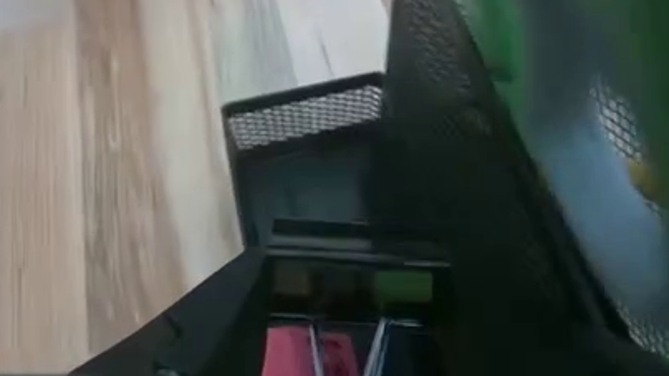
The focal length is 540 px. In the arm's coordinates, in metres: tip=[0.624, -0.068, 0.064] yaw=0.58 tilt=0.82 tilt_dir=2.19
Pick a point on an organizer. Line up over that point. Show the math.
Organizer: pixel (338, 173)
Going straight down, the gripper lands at: (349, 266)
Gap right in the image ~ 0.001 m
Gap up in the image ~ 0.057 m
Image right, in the arm's axes = (cos(yaw), sin(yaw)) = (cos(0.58), sin(0.58)) = (0.836, 0.548)
Image up, in the arm's axes = (-sin(yaw), cos(yaw)) = (-0.548, 0.836)
Move = gap right * image right + gap up * image up = 0.001 * (0.836, 0.548) + 0.057 * (-0.548, 0.836) = (-0.030, 0.048) m
Goal = tip + move = (0.624, -0.068) + (-0.030, 0.048) = (0.594, -0.020) m
Distance to move = sqrt((-0.030)**2 + 0.048**2) = 0.057 m
Lined up before moving (within 0.02 m)? 0.057 >= 0.02, so no
